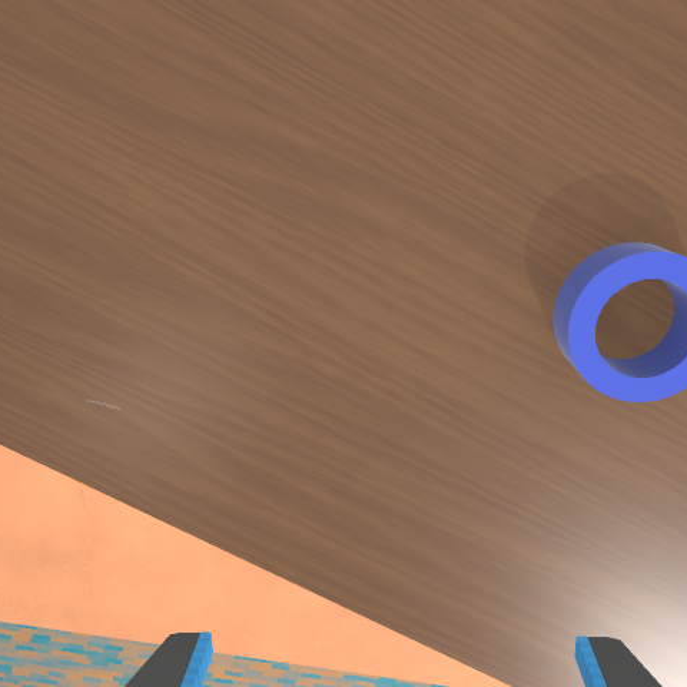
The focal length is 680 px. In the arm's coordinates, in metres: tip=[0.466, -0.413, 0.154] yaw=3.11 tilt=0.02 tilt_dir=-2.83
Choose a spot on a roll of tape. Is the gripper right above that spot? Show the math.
Roll of tape: at (676, 348)
Where the gripper would land: (384, 403)
Offset right in the picture ≈ 0.094 m
Offset up in the picture ≈ 0.023 m
Picture right, in the arm's axes = (cos(yaw), sin(yaw)) = (cos(3.11), sin(3.11)) = (-1.000, 0.032)
Picture up, in the arm's axes = (-sin(yaw), cos(yaw)) = (-0.032, -1.000)
Move = offset right × picture right + offset up × picture up = 0.094 × (-1.000, 0.032) + 0.023 × (-0.032, -1.000) = (-0.095, -0.020) m
Target = tip + move = (0.466, -0.413) + (-0.095, -0.020) = (0.371, -0.433) m
Length of the move = √((-0.095)² + (-0.020)²) = 0.097 m
Lined up (within 0.02 m)? 0.097 ≥ 0.02, so no
